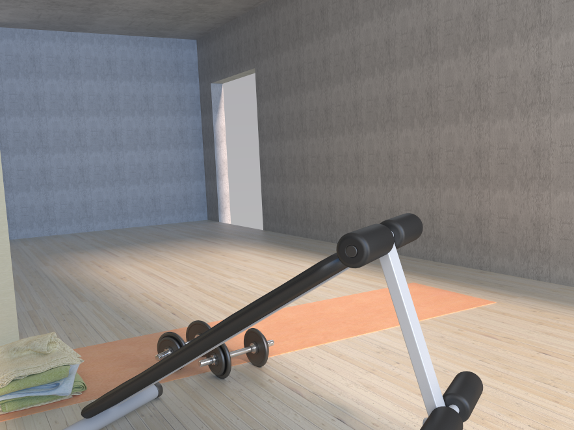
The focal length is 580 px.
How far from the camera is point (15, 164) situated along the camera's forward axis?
25.2ft

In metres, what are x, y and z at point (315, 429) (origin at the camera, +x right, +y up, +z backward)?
(0.10, -0.73, -1.95)

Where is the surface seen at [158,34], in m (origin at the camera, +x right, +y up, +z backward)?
(-1.85, 2.60, -8.32)

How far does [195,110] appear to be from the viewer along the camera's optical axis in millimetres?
8887

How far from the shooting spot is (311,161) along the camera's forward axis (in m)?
6.33

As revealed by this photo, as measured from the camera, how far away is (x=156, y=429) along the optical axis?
2.01 meters

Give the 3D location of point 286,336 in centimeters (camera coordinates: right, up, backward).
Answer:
(0, -63, -297)

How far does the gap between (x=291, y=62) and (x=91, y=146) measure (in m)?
3.34

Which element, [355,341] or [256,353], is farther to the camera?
[355,341]

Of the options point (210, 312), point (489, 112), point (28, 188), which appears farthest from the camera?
point (28, 188)

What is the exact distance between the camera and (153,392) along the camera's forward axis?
2223mm

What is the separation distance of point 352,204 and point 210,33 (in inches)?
158

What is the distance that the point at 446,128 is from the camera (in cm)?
457

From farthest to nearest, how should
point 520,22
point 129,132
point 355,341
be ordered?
1. point 129,132
2. point 520,22
3. point 355,341

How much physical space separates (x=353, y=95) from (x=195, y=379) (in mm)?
3778

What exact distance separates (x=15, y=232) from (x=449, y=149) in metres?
5.90

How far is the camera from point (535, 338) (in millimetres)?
2778

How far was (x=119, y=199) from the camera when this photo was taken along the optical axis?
8.39 m

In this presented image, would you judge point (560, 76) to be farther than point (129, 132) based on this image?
No

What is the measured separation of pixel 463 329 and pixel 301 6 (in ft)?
14.4

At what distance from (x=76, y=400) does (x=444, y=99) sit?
350cm

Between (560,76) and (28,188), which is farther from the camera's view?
(28,188)

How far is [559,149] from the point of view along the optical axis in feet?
12.3
